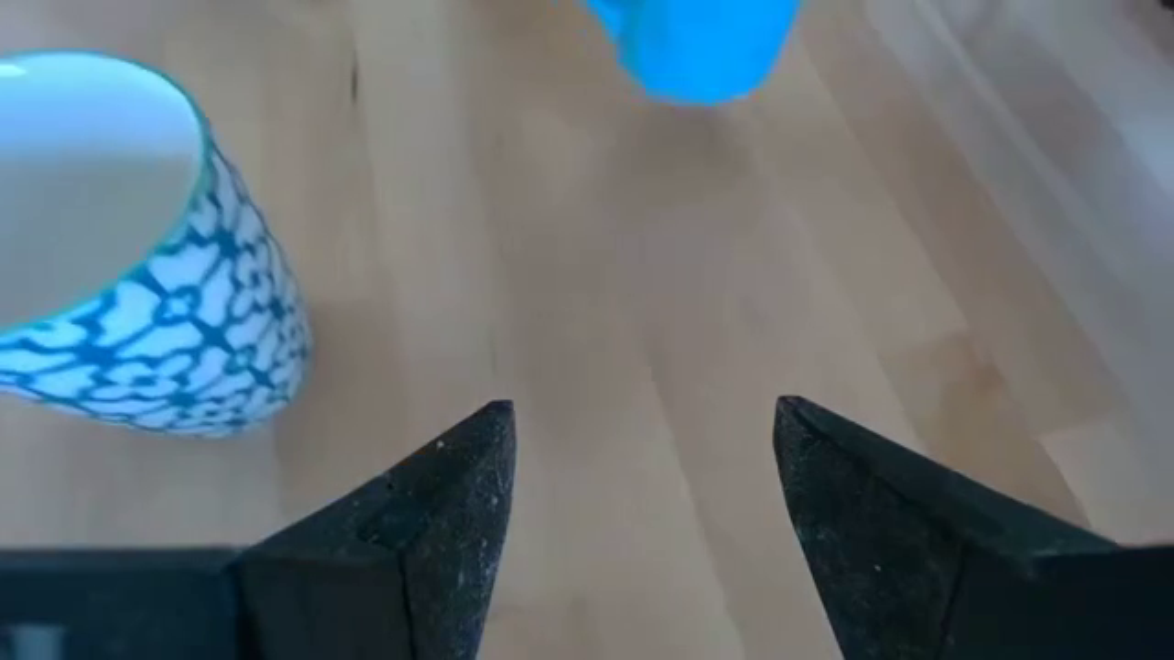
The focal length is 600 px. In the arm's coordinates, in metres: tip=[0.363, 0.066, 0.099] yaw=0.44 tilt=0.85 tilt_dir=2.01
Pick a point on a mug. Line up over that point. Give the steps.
Mug: at (156, 327)
Where the gripper would land: (611, 536)
Error right in the image ≈ -0.114 m
Error up in the image ≈ 0.032 m
Image right, in the arm's axes = (cos(yaw), sin(yaw)) = (cos(0.44), sin(0.44)) = (0.905, 0.426)
Image up, in the arm's axes = (-sin(yaw), cos(yaw)) = (-0.426, 0.905)
Move = error right × image right + error up × image up = -0.114 × (0.905, 0.426) + 0.032 × (-0.426, 0.905) = (-0.117, -0.020) m
New position = tip + move = (0.363, 0.066) + (-0.117, -0.020) = (0.246, 0.046) m
Distance to move = √((-0.117)² + (-0.020)²) = 0.119 m
Lined up to begin with (within 0.02 m)? 0.119 ≥ 0.02, so no
